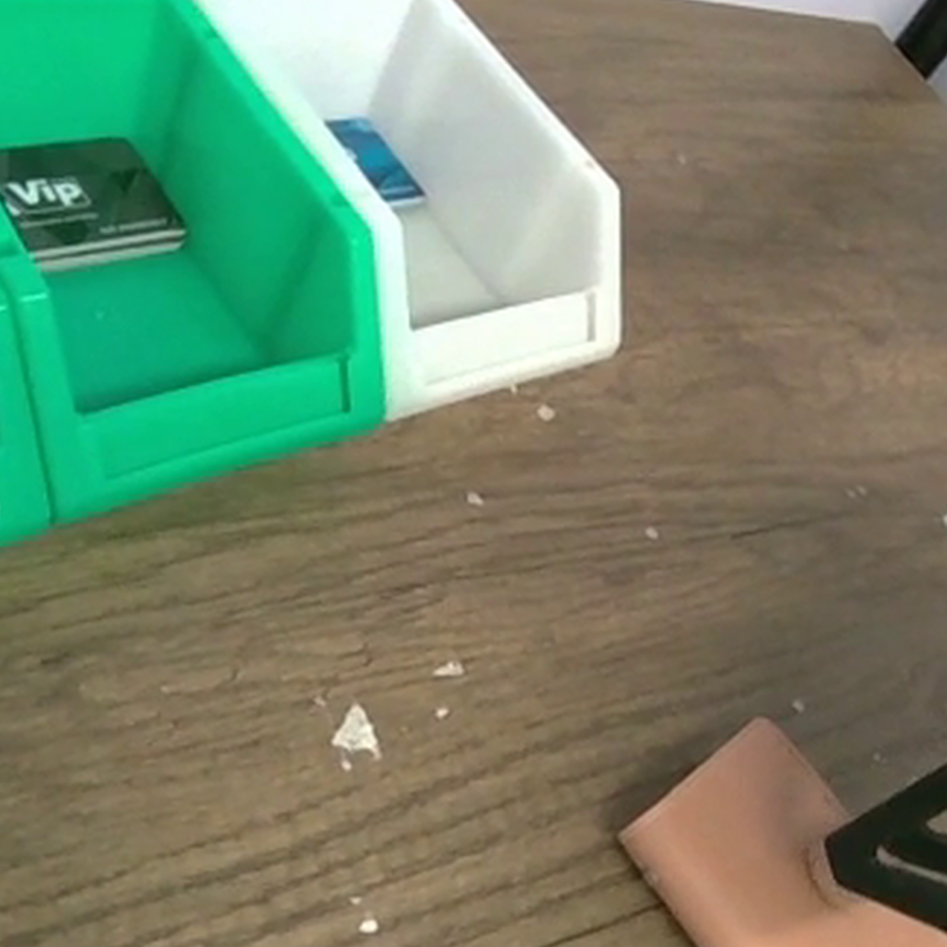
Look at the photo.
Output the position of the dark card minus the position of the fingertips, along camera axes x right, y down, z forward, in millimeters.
(-138, -144, 332)
